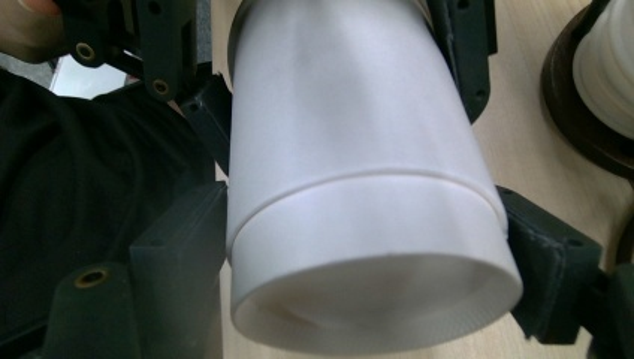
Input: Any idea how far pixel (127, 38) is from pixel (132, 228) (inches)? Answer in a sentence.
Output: Between pixel (127, 38) and pixel (132, 228), the distance is 7.0 in.
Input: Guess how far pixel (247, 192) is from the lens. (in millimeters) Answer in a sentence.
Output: The depth of pixel (247, 192) is 61 mm.
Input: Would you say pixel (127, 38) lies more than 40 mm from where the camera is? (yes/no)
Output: Yes.
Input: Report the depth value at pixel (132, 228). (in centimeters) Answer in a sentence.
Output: The distance between the lens and pixel (132, 228) is 23.5 cm.
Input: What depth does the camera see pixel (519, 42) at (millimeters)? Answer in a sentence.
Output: Relative to the camera, pixel (519, 42) sits at a depth of 184 mm.
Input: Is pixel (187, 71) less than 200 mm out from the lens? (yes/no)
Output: Yes.
